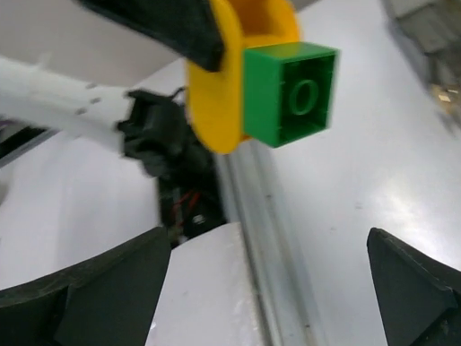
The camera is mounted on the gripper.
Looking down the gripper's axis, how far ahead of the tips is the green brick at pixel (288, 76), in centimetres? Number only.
3.0
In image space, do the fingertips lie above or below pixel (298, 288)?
Above.
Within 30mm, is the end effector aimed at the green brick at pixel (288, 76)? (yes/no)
No.
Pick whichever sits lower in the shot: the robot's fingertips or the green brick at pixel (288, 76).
The robot's fingertips.
